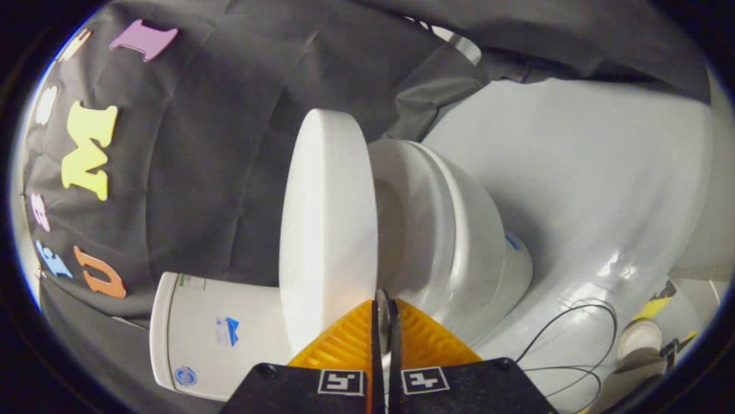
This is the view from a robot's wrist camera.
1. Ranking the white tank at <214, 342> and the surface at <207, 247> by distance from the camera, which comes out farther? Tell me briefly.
The surface at <207, 247> is the more distant one.
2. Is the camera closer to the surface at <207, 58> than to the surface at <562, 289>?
no
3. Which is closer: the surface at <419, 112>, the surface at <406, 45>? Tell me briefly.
That's the surface at <406, 45>.
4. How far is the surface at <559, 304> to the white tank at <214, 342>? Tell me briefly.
0.689 m or so.
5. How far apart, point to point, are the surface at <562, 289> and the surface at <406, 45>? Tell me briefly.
Best guess: 0.916 m.
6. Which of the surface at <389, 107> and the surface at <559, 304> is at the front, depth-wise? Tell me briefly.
I'd say the surface at <559, 304>.
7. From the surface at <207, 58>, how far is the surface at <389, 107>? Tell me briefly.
About 0.741 m apart.
